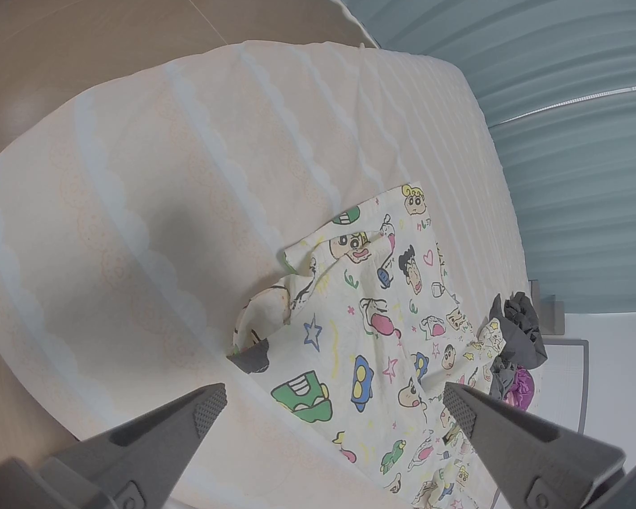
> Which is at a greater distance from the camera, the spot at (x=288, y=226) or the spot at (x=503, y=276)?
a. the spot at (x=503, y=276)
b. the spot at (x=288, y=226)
a
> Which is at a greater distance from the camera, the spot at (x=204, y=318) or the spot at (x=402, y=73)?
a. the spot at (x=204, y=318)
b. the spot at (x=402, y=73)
b
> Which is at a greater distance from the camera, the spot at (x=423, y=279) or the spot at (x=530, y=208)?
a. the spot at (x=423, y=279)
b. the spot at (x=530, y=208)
b
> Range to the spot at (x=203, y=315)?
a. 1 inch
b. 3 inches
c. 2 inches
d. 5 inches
d
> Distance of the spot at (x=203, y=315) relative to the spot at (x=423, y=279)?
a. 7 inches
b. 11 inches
b
